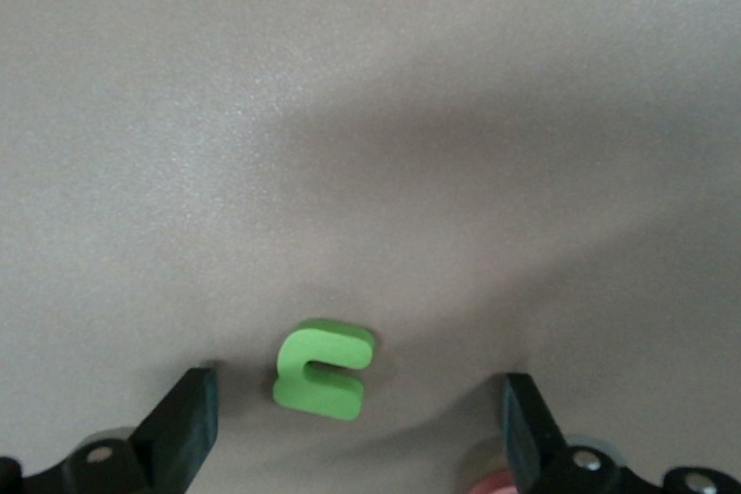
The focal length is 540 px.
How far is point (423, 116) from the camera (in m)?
0.141
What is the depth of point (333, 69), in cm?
14.1
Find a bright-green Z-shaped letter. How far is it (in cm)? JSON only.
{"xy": [308, 388], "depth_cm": 14.2}
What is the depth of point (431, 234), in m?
0.144
